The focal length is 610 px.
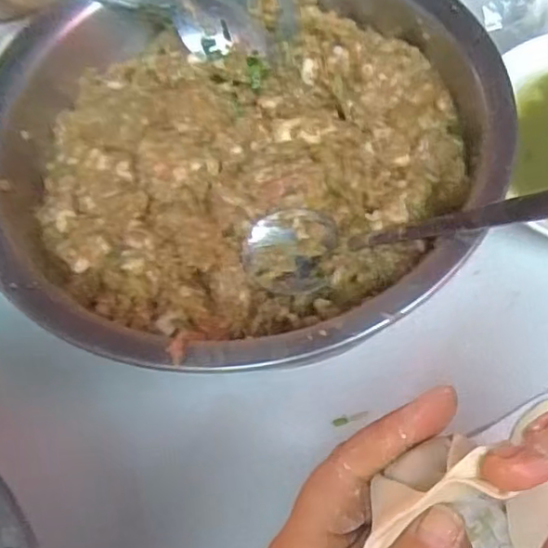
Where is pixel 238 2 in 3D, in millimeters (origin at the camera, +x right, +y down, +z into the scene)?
(-13, -148, 413)

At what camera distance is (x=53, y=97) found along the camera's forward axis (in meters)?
0.400

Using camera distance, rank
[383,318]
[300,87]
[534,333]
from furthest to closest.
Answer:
[300,87]
[534,333]
[383,318]

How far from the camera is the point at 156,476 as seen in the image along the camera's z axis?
13.64 inches

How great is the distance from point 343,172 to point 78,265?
0.460 feet

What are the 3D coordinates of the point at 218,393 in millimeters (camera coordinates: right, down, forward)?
(-30, 71, 366)

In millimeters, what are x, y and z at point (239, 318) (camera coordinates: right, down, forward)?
(-16, 25, 334)

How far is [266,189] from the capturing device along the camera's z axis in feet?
1.145

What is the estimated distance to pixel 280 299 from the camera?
1.098 feet

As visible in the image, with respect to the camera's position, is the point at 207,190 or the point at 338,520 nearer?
the point at 338,520

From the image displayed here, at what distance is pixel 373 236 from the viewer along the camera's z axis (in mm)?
317

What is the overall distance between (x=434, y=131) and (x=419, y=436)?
0.680ft

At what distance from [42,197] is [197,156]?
0.081 meters

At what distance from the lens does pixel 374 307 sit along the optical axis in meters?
0.266

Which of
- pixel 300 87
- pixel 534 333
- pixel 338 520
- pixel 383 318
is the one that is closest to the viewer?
pixel 338 520

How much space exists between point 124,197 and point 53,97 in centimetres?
8.3

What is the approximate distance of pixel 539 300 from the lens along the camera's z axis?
1.147ft

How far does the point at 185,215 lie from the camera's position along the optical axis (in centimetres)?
35.1

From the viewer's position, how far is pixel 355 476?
195mm

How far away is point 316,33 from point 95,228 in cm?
17.1

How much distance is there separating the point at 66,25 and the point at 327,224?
0.177 m

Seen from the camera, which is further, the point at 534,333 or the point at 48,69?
the point at 48,69

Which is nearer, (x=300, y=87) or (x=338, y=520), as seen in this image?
(x=338, y=520)
